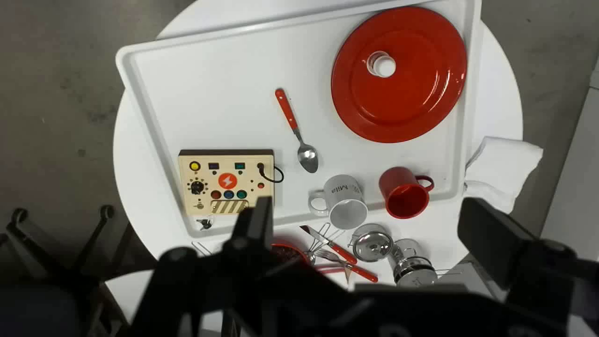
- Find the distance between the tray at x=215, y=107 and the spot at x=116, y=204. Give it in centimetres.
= 129.7
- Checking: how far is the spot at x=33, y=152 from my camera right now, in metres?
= 1.554
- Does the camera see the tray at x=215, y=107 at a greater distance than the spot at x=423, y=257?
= no
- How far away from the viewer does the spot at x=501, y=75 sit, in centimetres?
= 68.0
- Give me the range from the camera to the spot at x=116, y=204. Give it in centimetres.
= 170.6
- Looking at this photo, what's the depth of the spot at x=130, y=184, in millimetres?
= 753
